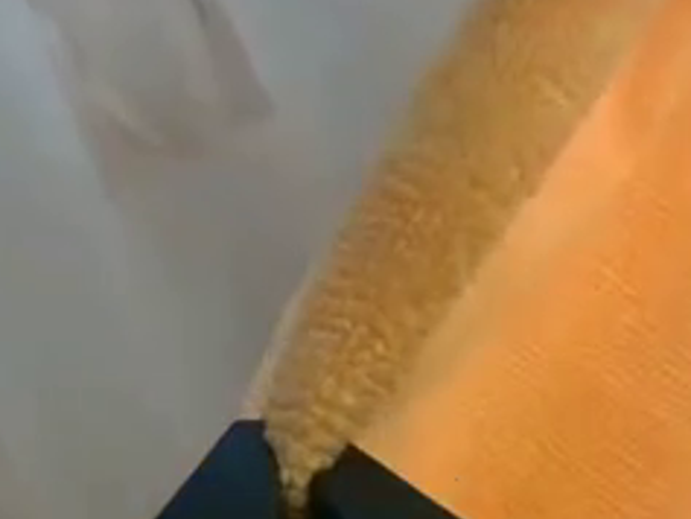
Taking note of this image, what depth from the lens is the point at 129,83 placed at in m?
0.227

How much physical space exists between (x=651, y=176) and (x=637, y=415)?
0.046 meters

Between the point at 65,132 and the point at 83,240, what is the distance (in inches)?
1.11

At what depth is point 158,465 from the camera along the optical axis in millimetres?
202

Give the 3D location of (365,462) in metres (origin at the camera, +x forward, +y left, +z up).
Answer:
(0.095, -0.002, -0.020)

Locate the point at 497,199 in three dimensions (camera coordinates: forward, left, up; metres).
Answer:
(0.115, -0.017, 0.007)

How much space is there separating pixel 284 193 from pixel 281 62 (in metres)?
0.033

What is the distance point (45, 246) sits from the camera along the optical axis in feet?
0.714

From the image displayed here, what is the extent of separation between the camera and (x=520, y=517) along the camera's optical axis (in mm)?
179

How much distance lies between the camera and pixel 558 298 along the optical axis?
18.5 cm

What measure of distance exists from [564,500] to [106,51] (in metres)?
0.147

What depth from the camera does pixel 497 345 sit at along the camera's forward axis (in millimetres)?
181

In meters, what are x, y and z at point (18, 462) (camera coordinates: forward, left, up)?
(0.204, 0.074, -0.046)

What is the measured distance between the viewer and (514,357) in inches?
7.16

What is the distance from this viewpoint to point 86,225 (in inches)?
8.59

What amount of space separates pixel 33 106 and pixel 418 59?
9.3 centimetres

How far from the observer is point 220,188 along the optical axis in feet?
0.715

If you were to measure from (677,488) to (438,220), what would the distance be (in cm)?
9.7
